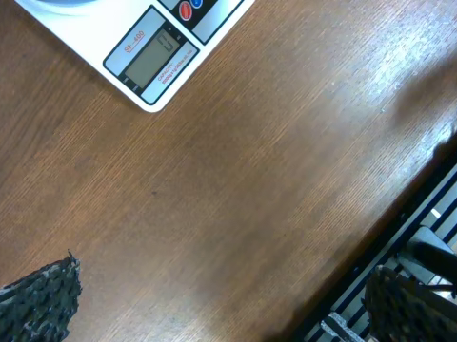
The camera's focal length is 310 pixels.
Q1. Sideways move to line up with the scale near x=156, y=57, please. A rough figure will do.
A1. 0.06 m left

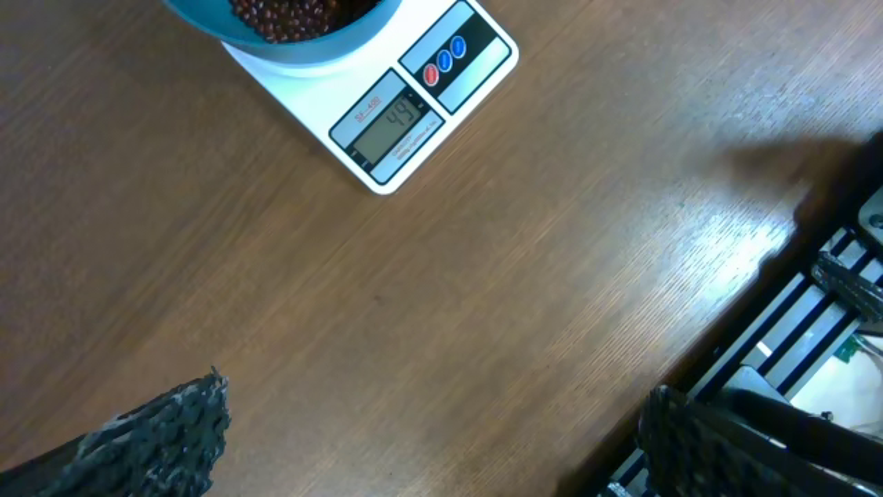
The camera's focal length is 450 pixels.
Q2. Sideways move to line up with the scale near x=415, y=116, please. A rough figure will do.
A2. 0.02 m left

